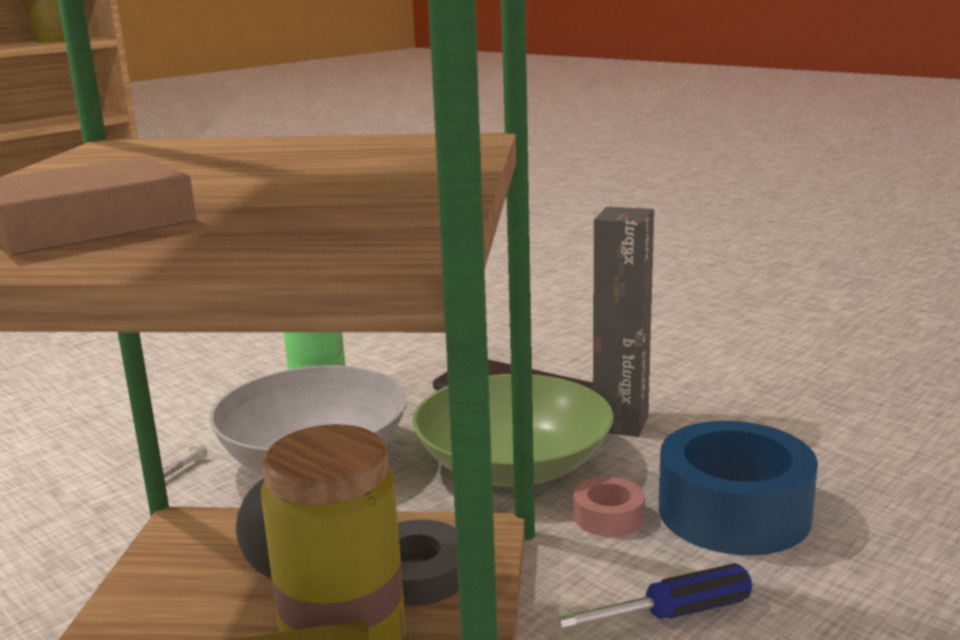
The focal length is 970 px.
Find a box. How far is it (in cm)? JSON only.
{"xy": [623, 314], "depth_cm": 80.0}
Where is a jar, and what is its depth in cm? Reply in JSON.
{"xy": [333, 531], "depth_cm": 50.3}
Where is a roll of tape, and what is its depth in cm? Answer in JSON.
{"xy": [737, 504], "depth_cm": 65.6}
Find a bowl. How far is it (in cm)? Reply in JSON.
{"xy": [304, 406], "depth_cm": 86.1}
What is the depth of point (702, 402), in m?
0.894
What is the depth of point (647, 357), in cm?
83.7
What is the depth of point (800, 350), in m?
0.999
